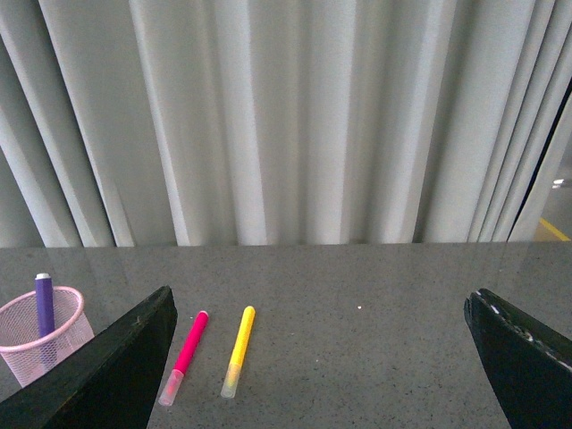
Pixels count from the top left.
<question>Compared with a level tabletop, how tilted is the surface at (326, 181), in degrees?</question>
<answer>~86°</answer>
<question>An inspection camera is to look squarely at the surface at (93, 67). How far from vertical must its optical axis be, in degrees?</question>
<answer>~87°</answer>
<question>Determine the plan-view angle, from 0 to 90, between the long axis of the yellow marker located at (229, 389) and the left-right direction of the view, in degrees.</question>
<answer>~83°</answer>
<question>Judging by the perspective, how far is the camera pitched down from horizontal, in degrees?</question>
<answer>~27°</answer>
